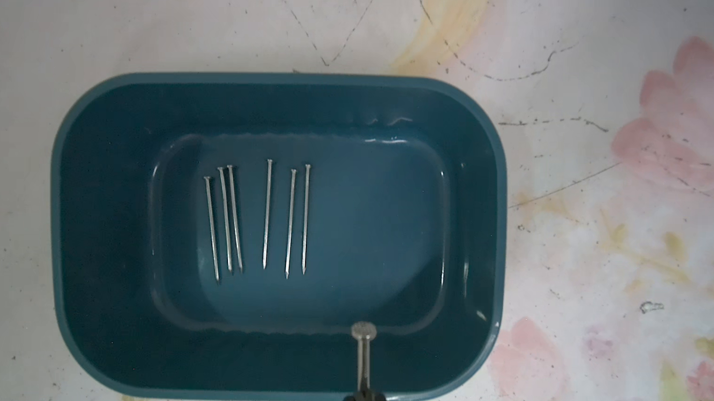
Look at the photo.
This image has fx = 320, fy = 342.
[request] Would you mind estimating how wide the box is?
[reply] 16.4 cm.
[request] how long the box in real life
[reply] 24.4 cm.
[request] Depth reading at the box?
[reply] 19.3 cm.
